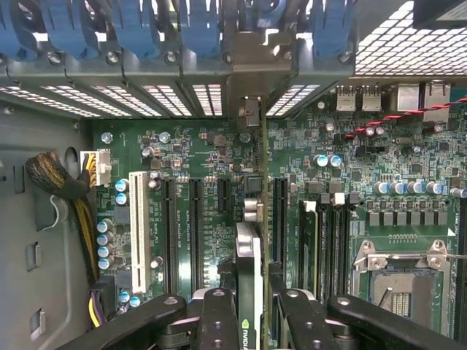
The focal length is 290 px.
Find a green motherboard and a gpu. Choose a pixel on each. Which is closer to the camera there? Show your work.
Green motherboard: pixel (197, 157), depth ~ 21.1 cm
Gpu: pixel (249, 292), depth ~ 13.6 cm
Compare the depths: 13.6 < 21.1
Closer to the camera: gpu
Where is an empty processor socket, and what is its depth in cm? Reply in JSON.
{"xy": [397, 281], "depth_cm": 21.8}
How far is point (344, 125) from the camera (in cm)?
21.1
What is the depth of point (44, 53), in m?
0.10
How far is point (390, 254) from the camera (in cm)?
21.4
